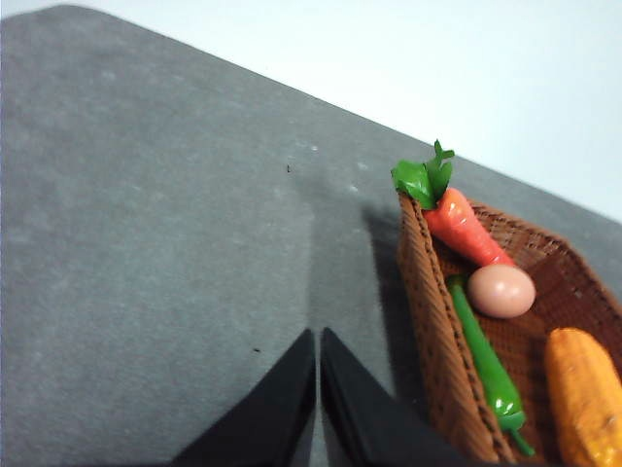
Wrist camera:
the green chilli relative to gripper:
106 millimeters to the right, 101 millimeters down, 133 millimeters forward
range to the corn:
279 millimeters
the brown wicker basket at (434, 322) lateral offset from the jaws:
69 millimeters to the right
the corn alignment move from the gripper's centerline:
167 millimeters to the right, 120 millimeters down
end effector to the brown wicker basket axial:
125 millimeters
end effector advance needed to reach the pinkish egg-like ball:
214 millimeters
hand lateral shift for the pinkish egg-like ball:
148 millimeters to the right
